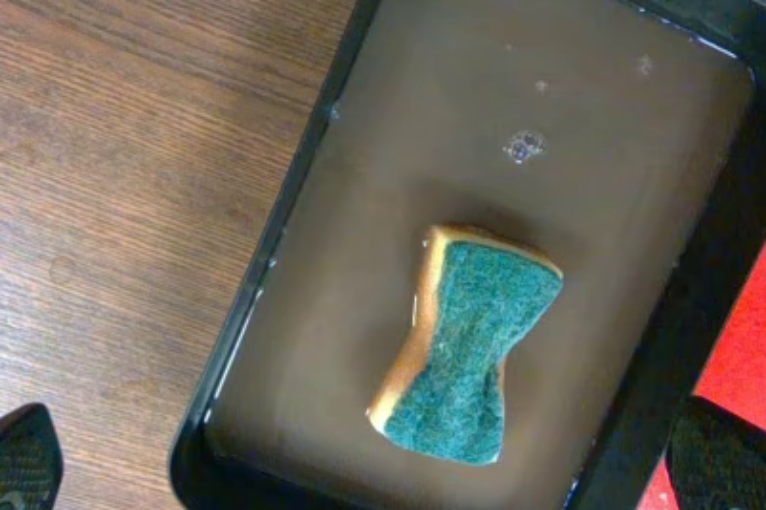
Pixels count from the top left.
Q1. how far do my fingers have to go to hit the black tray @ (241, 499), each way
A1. left 5.3 centimetres / down 15.1 centimetres / forward 11.1 centimetres

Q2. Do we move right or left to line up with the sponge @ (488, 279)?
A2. right

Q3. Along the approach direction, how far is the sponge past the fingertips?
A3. about 14.2 centimetres

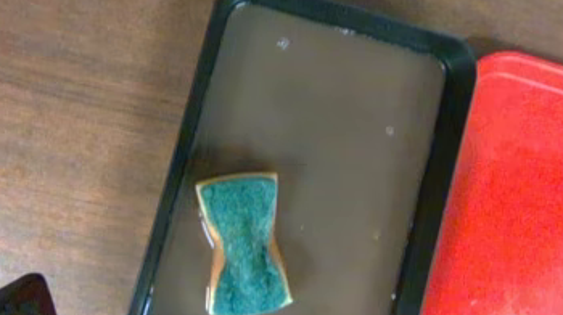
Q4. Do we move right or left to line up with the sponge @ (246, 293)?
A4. left

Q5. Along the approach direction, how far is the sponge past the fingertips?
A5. about 18.7 centimetres

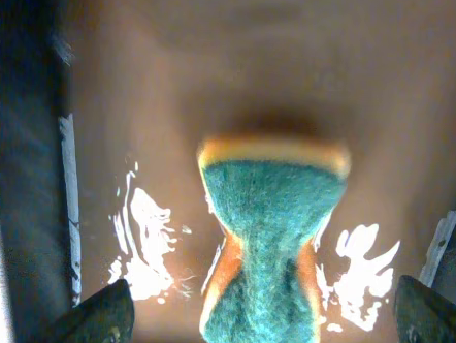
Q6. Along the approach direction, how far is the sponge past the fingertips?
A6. about 3.4 centimetres

